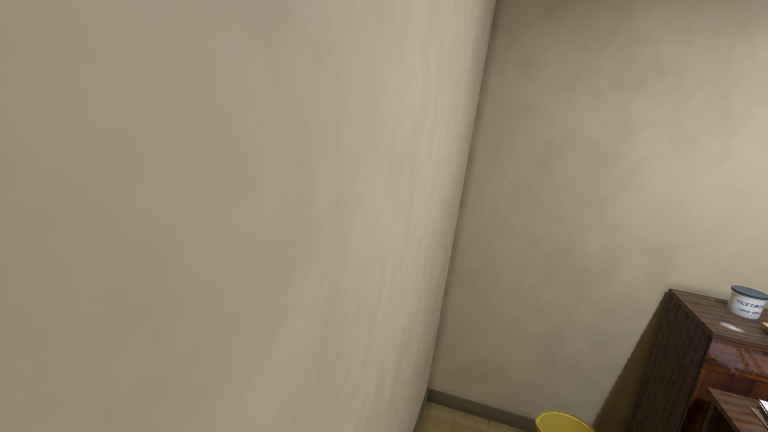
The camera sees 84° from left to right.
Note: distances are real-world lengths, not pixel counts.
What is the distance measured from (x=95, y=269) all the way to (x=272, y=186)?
16.0 centimetres

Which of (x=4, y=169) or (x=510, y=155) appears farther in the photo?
(x=510, y=155)

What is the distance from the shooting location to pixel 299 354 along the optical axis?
1.563 ft

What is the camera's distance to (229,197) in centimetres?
29.6

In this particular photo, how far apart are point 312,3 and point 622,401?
2.491 m

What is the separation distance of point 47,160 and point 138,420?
0.536ft

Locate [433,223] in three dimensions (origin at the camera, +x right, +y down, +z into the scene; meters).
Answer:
(0.157, 0.024, 1.360)

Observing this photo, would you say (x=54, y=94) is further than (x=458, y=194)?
No

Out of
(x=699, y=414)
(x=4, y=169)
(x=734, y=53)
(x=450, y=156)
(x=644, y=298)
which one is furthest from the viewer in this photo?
(x=644, y=298)

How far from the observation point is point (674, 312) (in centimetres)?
191.4

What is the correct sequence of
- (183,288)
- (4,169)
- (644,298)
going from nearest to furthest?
(4,169)
(183,288)
(644,298)

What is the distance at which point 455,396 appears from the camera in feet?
7.963

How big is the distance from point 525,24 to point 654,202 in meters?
1.009

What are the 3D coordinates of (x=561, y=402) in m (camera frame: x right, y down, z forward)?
(0.942, 0.989, 2.268)

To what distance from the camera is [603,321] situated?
212.7cm

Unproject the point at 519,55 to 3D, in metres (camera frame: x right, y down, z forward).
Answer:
(0.633, -0.750, 1.998)

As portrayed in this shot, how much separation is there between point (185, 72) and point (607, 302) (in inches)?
89.85

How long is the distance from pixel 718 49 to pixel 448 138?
53.64 inches

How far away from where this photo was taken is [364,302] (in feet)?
2.329

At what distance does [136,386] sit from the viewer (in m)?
0.245

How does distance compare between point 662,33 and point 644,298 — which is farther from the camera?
point 644,298

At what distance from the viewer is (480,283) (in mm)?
2264

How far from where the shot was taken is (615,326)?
211.5 cm
